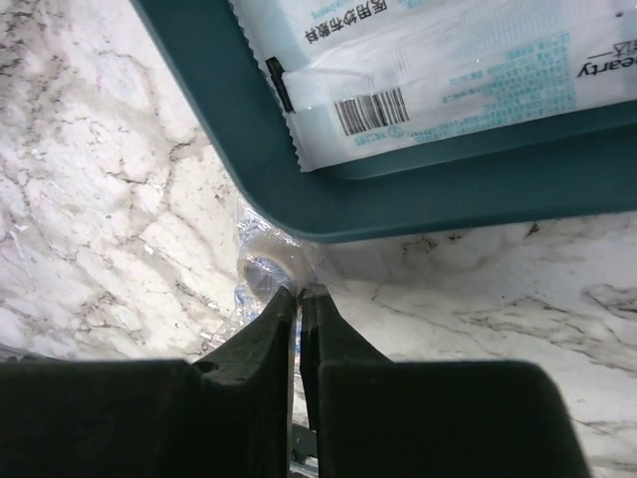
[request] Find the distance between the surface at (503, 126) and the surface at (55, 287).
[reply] That's roughly 34.4 cm.
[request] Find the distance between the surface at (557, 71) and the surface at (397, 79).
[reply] That's roughly 3.4 cm.
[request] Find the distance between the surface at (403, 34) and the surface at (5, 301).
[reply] That's roughly 48.6 cm.
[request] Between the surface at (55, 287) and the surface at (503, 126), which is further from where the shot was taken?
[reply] The surface at (55, 287), it's more distant.
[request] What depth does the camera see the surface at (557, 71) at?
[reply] Maybe 7.9 cm.
